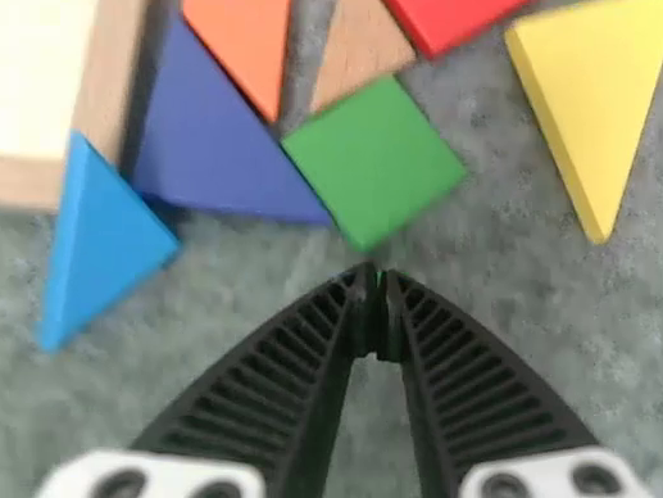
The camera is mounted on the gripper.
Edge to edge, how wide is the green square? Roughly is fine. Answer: About 35 mm, judging by the image.
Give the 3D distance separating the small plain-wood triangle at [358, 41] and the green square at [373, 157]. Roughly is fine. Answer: approx 32 mm
